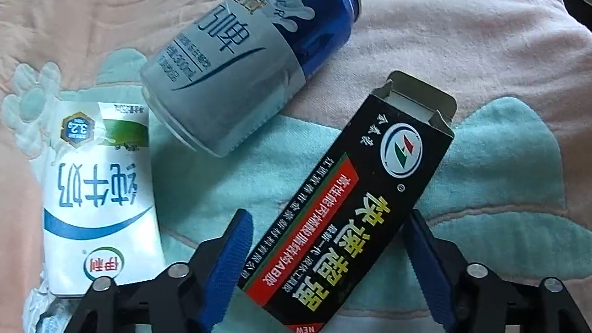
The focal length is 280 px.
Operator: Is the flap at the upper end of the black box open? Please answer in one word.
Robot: Yes
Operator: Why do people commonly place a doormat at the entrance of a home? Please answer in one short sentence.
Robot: It allows people to wipe dirt from their shoes before entering.
Operator: need width of the black glue box at pixel [349, 207]
Robot: My estimate is 4.2 cm.
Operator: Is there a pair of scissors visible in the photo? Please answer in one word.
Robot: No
Operator: Along the viewing direction, how far away is the black glue box at pixel [349, 207]?
Robot: I'd estimate 10.9 cm.
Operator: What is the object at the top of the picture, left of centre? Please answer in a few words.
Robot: A blue and silver can
